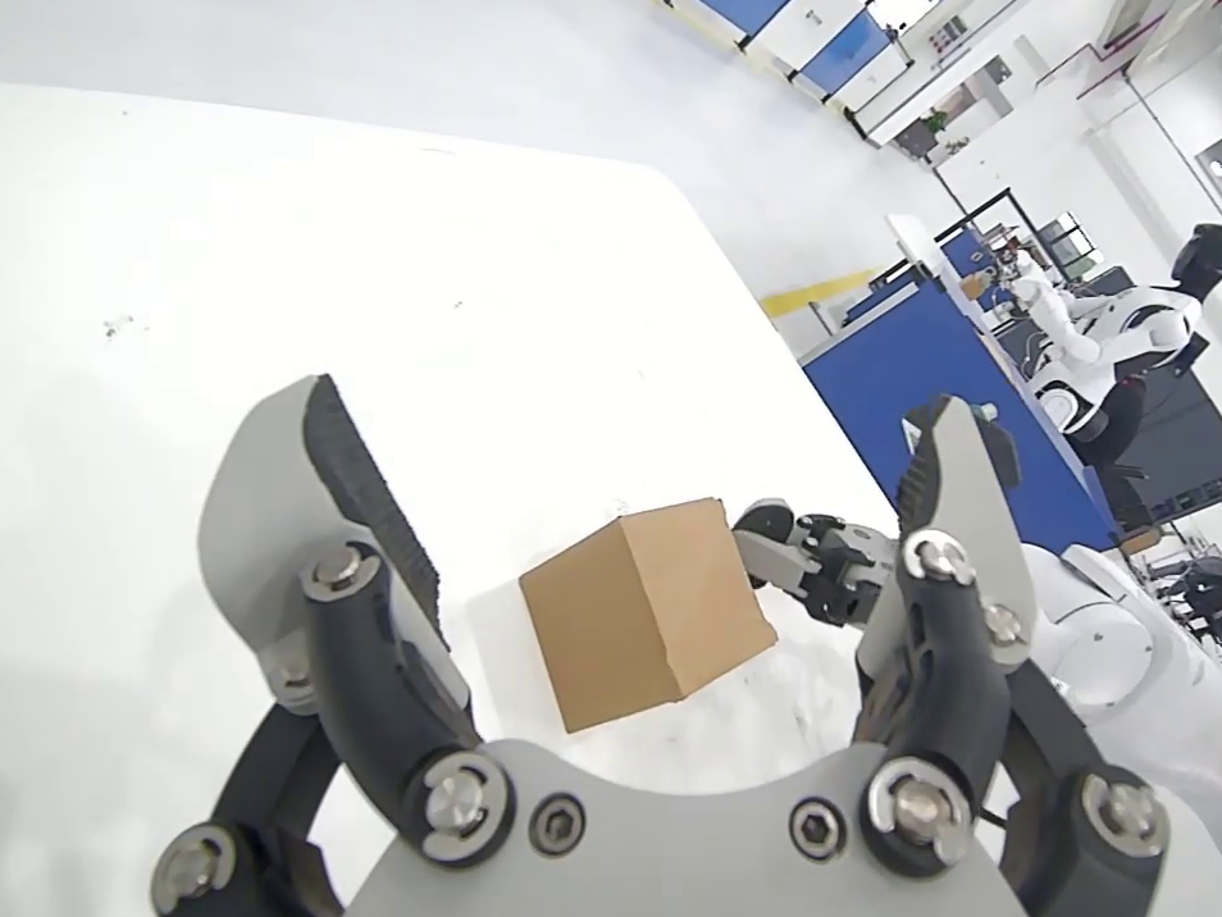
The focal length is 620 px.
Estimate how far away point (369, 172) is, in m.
0.39
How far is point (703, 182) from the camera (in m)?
2.92
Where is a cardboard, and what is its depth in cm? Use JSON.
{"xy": [648, 607], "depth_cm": 26.8}
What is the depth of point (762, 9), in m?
4.97
